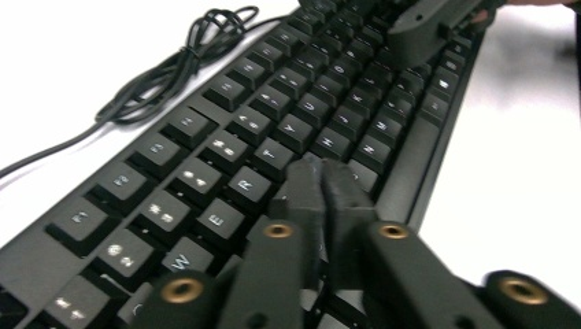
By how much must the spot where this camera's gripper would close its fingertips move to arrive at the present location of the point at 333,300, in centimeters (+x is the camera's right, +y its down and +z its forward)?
(0.6, 4.1, -0.8)

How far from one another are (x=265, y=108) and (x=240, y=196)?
51 mm

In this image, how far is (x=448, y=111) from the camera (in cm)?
18.0

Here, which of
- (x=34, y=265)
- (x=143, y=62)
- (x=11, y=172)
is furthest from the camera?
(x=143, y=62)

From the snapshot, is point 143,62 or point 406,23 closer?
point 406,23

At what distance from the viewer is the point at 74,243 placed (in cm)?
10.3

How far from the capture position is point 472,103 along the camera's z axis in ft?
0.686

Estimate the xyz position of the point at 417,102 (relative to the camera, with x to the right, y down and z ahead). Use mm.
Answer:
(77, -38, 179)

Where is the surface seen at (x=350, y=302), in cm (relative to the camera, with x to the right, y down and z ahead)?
(2.1, 5.0, 10.7)

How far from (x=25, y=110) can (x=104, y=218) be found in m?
0.095

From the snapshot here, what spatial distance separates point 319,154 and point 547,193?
0.145 m

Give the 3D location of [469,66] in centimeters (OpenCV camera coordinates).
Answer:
(12.7, -7.0, 21.0)

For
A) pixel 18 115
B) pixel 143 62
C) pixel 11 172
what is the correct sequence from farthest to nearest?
pixel 143 62 > pixel 18 115 > pixel 11 172

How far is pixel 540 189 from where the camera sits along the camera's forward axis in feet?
0.579

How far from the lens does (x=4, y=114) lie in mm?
150

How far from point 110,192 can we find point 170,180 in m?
0.022

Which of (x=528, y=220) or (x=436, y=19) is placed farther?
(x=528, y=220)

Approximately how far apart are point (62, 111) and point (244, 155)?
4.12 inches

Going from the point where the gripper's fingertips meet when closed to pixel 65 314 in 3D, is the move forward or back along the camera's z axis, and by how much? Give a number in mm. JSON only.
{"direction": "back", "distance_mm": 22}

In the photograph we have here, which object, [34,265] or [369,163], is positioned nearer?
[34,265]

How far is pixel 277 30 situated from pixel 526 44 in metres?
0.235

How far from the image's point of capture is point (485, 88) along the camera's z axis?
220 mm

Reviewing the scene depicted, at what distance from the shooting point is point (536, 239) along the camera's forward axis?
6.17 inches

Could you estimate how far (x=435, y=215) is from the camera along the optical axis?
6.09 inches

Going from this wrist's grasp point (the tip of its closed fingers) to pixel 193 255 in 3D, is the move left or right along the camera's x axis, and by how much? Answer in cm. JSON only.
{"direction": "left", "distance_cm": 4.4}

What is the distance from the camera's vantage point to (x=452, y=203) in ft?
0.528

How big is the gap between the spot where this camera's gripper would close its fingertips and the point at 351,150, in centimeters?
4.5
